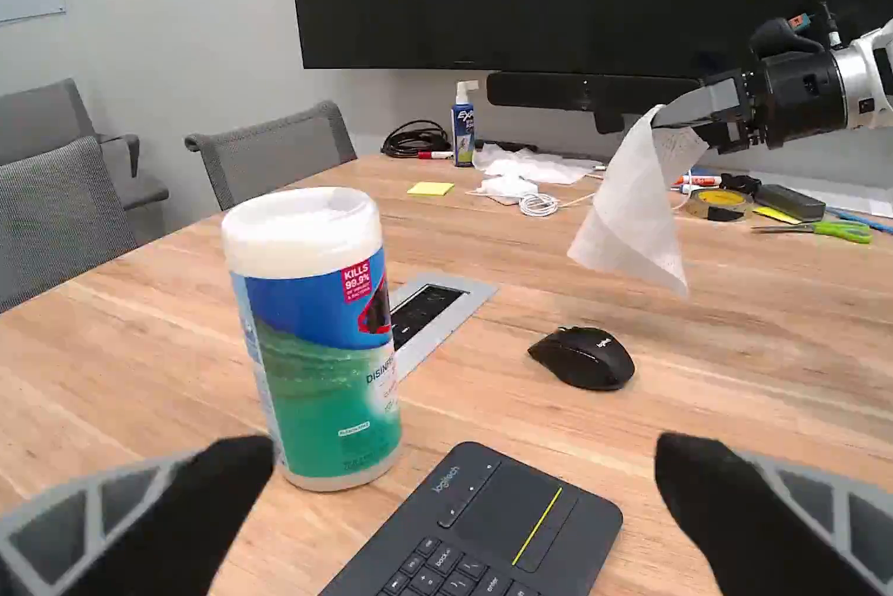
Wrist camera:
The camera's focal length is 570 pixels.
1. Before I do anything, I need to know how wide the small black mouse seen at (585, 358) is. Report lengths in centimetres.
8.2 cm.
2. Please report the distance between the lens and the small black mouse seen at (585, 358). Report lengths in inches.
20.9 in.
